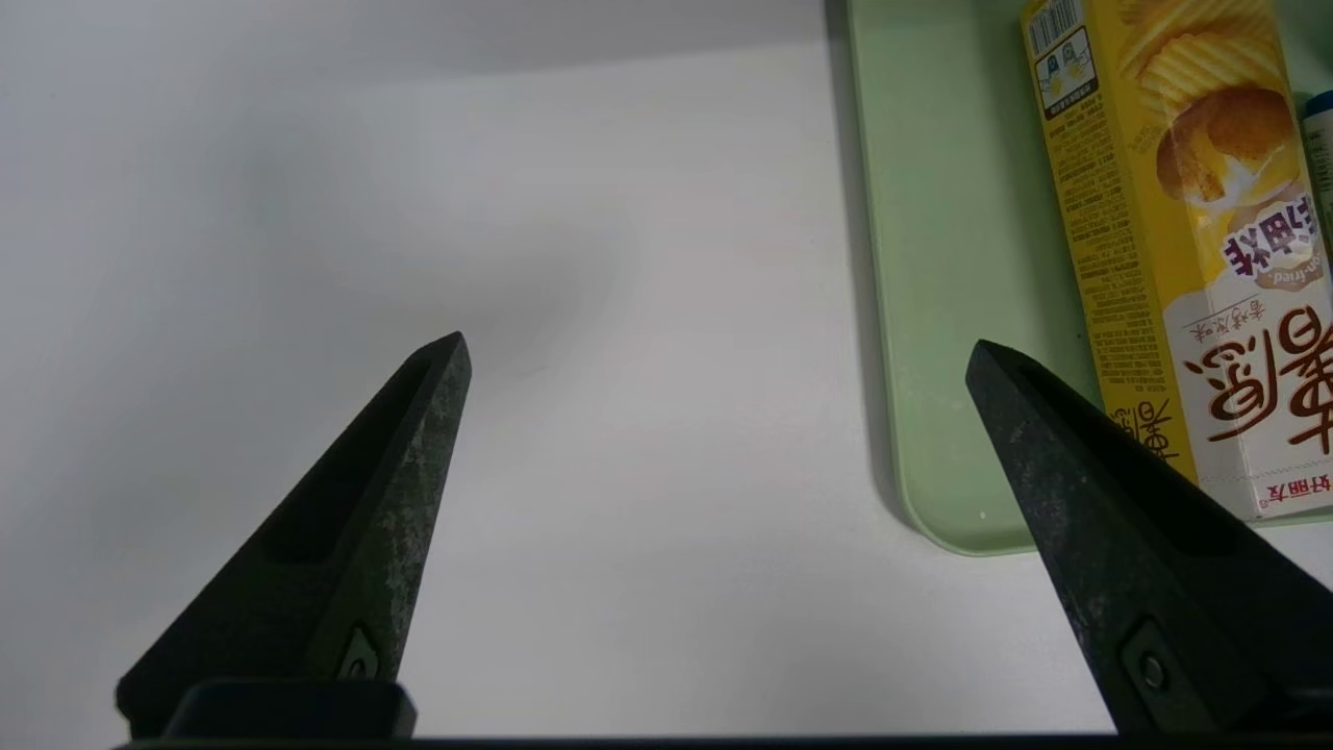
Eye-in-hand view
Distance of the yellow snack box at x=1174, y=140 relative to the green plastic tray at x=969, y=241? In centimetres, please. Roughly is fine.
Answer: That's roughly 8 cm.
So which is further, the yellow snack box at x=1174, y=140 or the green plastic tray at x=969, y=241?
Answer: My answer is the green plastic tray.
